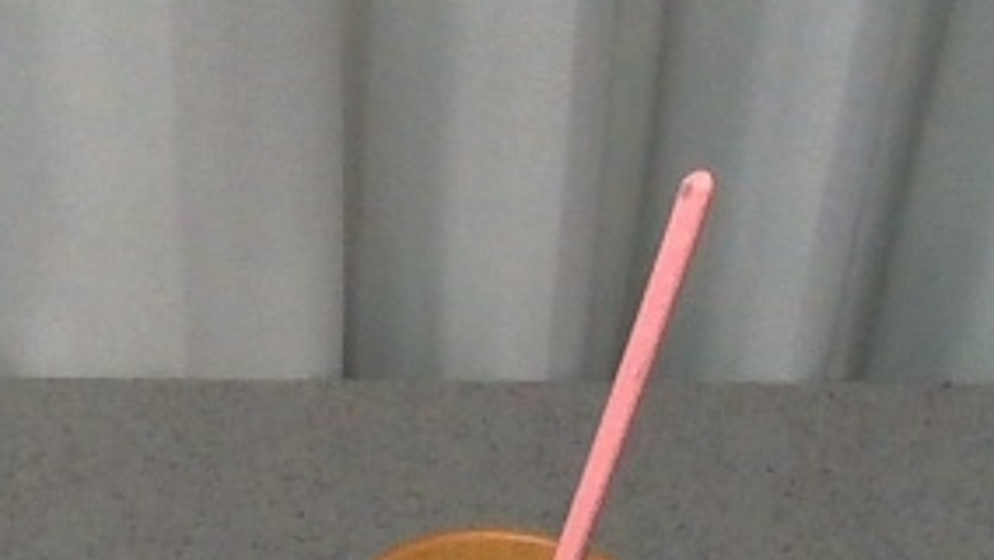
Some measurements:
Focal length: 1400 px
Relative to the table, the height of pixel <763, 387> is 0cm.
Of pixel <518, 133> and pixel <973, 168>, pixel <518, 133> is higher.
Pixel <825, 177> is 10cm above the table.
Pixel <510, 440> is 0cm above the table.
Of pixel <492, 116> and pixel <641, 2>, pixel <492, 116> is lower.
